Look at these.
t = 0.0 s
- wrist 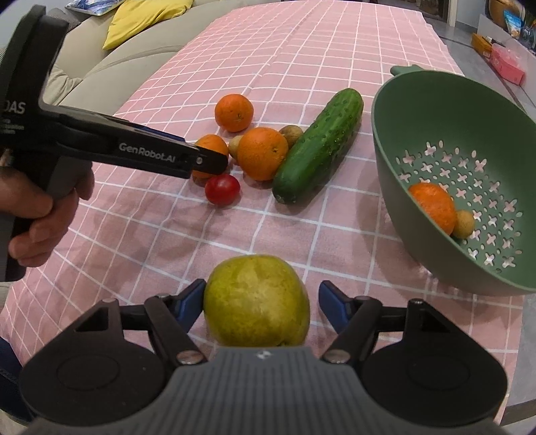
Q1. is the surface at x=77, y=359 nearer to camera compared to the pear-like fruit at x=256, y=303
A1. yes

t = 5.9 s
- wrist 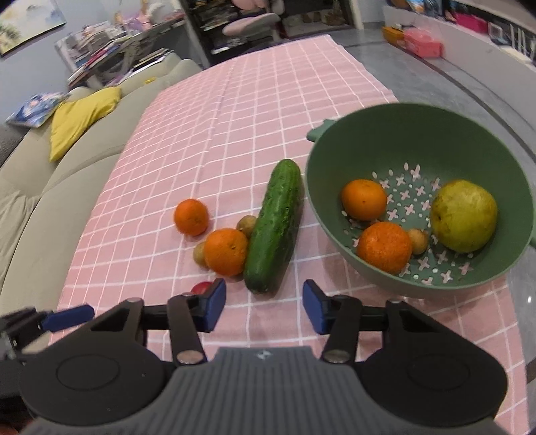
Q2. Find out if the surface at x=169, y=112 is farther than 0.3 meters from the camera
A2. yes

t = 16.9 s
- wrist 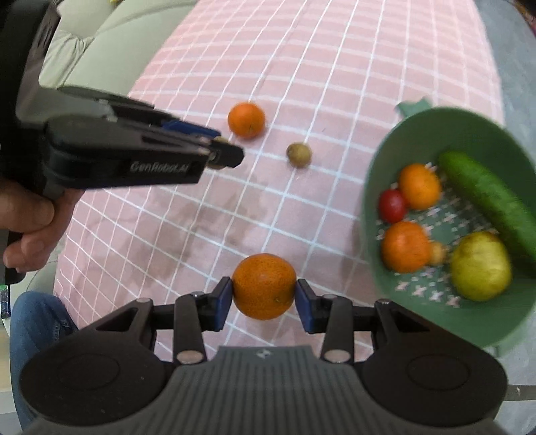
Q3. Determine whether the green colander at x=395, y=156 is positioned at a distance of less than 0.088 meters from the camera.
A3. no

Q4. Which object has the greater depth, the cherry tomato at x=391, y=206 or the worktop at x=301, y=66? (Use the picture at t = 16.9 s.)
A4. worktop

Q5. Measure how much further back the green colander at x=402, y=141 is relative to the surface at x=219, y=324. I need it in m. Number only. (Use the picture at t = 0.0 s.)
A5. 0.088

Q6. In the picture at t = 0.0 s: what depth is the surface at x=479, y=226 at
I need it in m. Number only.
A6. 0.163

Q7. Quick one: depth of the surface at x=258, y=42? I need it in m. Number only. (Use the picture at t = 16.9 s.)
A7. 0.313

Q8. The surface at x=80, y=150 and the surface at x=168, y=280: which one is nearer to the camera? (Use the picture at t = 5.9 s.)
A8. surface at x=168, y=280

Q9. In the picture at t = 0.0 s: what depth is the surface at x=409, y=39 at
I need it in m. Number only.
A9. 0.351

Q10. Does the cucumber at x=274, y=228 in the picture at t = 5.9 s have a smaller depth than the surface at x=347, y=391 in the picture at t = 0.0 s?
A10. no

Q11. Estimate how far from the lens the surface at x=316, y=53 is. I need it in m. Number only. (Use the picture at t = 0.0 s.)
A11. 0.342

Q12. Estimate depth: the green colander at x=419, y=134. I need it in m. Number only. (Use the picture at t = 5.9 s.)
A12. 0.214

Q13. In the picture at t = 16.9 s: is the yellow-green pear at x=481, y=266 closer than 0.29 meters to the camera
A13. yes

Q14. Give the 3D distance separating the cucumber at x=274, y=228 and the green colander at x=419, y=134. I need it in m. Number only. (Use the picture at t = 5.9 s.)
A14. 0.180

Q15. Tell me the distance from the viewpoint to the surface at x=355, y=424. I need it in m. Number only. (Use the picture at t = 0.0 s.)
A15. 0.034

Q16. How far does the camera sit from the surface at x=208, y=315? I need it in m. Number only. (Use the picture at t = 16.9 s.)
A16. 0.096

